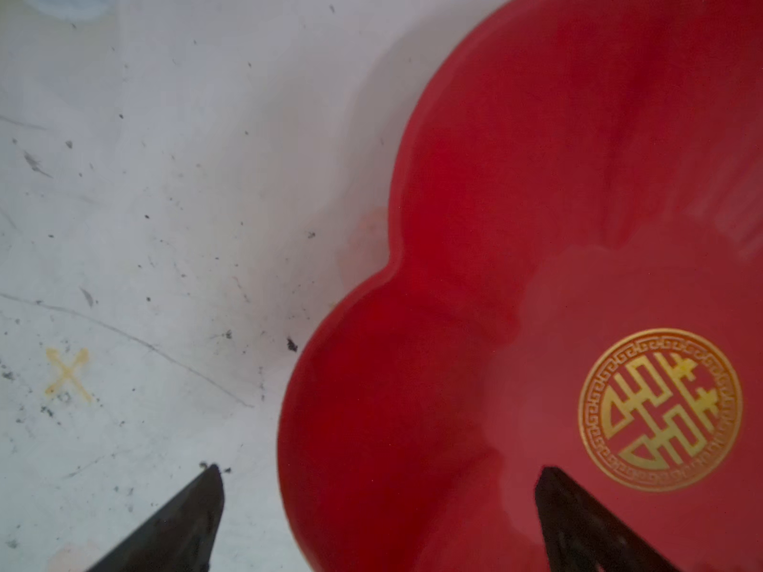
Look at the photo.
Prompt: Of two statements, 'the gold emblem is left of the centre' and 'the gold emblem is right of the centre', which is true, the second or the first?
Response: the second

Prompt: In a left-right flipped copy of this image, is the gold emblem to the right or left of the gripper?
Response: left

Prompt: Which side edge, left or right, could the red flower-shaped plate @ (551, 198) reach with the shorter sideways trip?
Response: right

